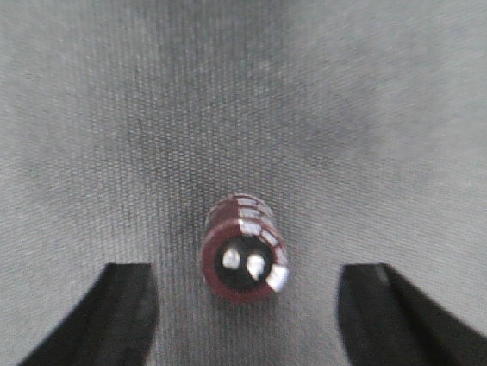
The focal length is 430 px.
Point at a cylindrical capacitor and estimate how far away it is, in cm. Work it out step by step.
Position in the image: (244, 261)
Edges: (202, 263), (279, 234)
Size in the image = sqrt((279 - 202)^2 + (263 - 234)^2) = 82 px
True size: about 2.5 cm
Distance from the camera = focal length * true size / size in the image = 430 * 2.5 / 82 = 13.1 cm
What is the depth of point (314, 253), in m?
0.17
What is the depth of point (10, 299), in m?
0.17
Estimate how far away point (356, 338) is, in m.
0.09
